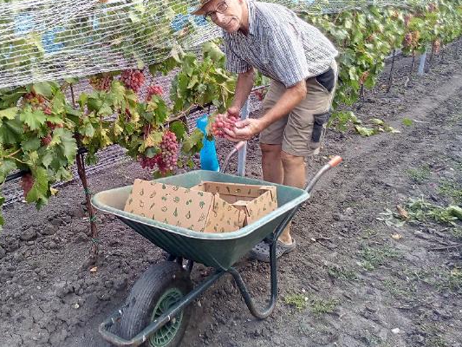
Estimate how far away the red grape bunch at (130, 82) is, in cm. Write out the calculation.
Opposite edges: (119, 79), (144, 79)
Actual size ≈ 15.0 cm
Size in the image = 144 - 119 = 25 px
Focal length ≈ 490 px
Depth = focal length * actual size / size in the image = 490 * 15.0 / 25 = 294.0 cm
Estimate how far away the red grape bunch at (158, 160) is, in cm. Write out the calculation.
Opposite edges: (142, 167), (175, 135)
Actual size ≈ 29.6 cm
Size in the image = sqrt((175 - 142)^2 + (167 - 135)^2) = 46 px
Depth = focal length * actual size / size in the image = 490 * 29.6 / 46 = 315.3 cm
